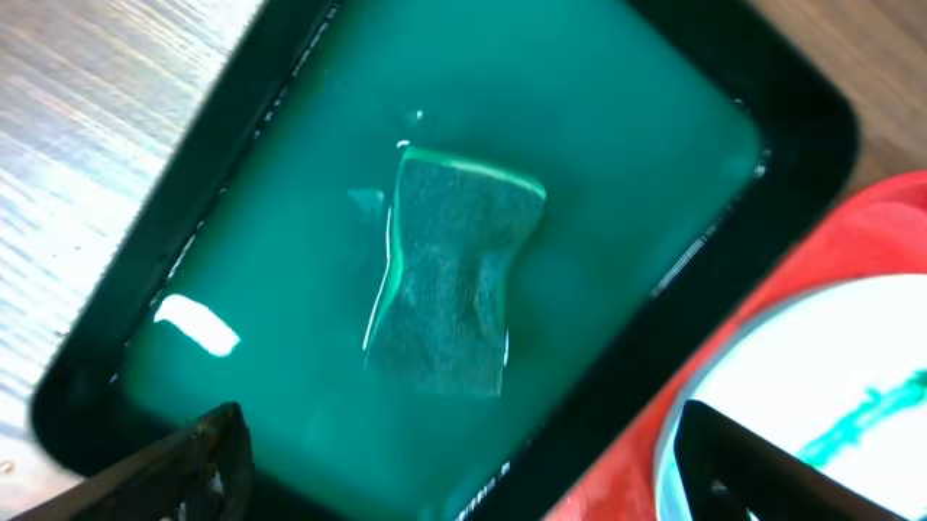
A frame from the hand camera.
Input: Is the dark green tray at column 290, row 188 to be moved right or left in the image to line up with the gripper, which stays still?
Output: right
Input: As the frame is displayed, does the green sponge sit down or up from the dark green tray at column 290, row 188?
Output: down
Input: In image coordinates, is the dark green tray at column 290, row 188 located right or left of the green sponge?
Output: left
